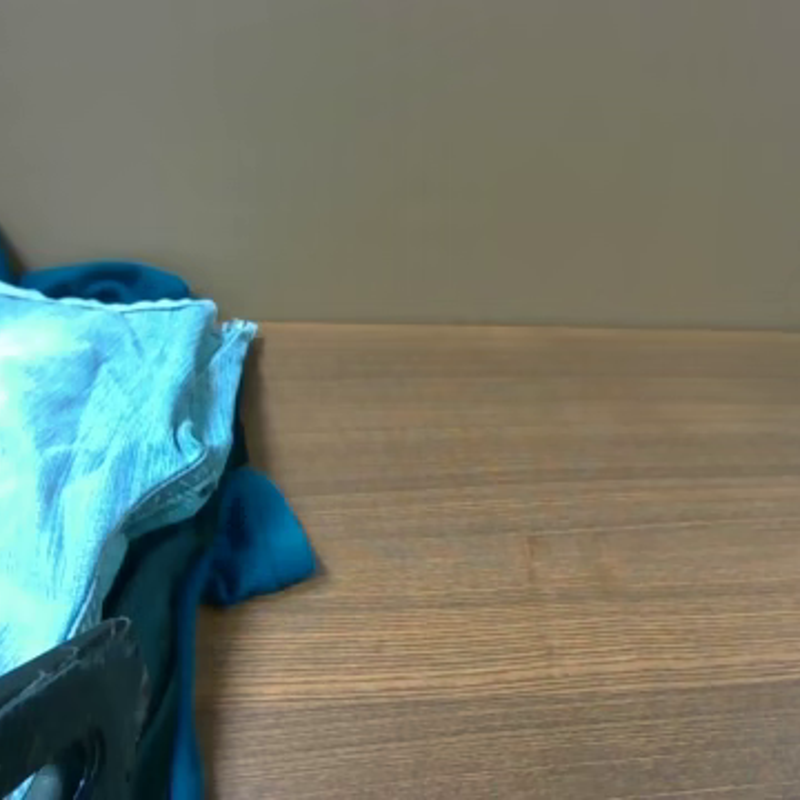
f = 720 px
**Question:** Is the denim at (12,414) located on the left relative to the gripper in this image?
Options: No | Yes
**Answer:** Yes

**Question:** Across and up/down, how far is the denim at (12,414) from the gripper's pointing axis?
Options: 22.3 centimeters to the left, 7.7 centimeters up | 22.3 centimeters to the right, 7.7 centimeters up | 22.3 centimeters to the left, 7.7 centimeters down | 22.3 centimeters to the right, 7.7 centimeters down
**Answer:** 22.3 centimeters to the left, 7.7 centimeters down

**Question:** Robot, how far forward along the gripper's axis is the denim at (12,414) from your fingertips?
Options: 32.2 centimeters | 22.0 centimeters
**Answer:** 22.0 centimeters

